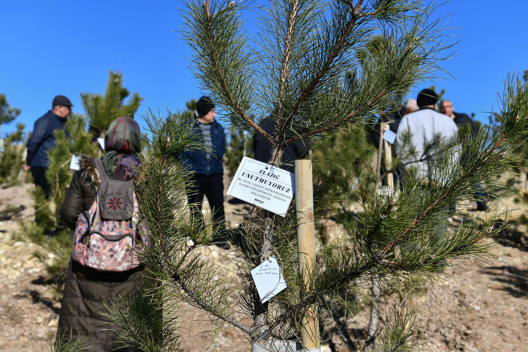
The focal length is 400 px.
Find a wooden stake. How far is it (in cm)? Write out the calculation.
Location: (388, 163)
Endpoints: (387, 129), (391, 189)
Apparent span = √((391 − 387)² + (189 − 129)²) = 60 px
Physical span ≈ 39.3 cm
Distance from the camera = focal length × physical span / apparent span = 400 × 39.3 / 60 = 262.0 cm
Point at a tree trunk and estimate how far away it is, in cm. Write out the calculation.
Location: (265, 251)
Endpoints: (258, 343), (276, 147)
Apparent span = √((276 − 258)² + (343 − 147)²) = 197 px
Physical span ≈ 70.5 cm
Distance from the camera = focal length × physical span / apparent span = 400 × 70.5 / 197 = 143.1 cm
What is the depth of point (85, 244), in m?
1.952
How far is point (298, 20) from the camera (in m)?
1.392
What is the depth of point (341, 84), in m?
1.392
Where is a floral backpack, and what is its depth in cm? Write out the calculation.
Location: (110, 227)
Endpoints: (100, 159), (105, 270)
Apparent span = √((105 − 100)² + (270 − 159)²) = 111 px
Physical span ≈ 53.5 cm
Distance from the camera = focal length × physical span / apparent span = 400 × 53.5 / 111 = 192.8 cm
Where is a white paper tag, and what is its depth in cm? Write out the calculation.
Location: (263, 185)
Endpoints: (234, 174), (292, 197)
Apparent span = √((292 − 234)² + (197 − 174)²) = 62 px
Physical span ≈ 22.4 cm
Distance from the camera = focal length × physical span / apparent span = 400 × 22.4 / 62 = 144.5 cm
